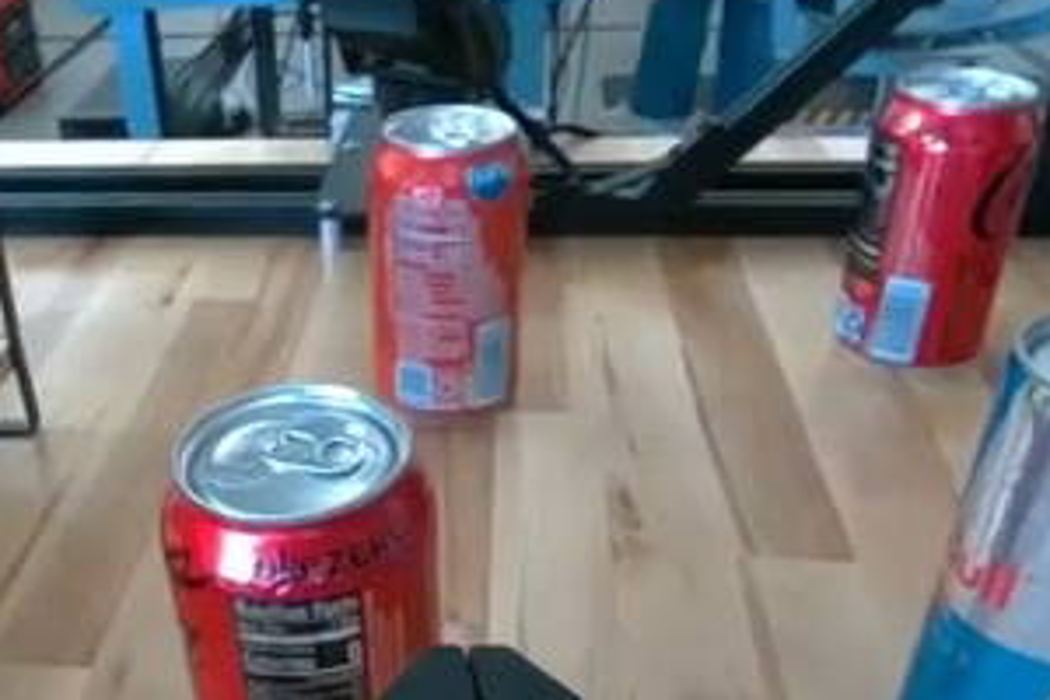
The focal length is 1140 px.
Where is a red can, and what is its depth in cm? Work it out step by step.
Position in the image: (957, 131)
Opposite edges: (900, 362), (974, 66)
Span in pixels = √((974 − 900)² + (362 − 66)²) = 305 px
Actual span ≈ 12.6 cm
Distance from the camera = focal length × actual span / span in pixels = 1140 × 12.6 / 305 = 47.1 cm
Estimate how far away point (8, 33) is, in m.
3.75
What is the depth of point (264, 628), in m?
0.25
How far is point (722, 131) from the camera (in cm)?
63.5
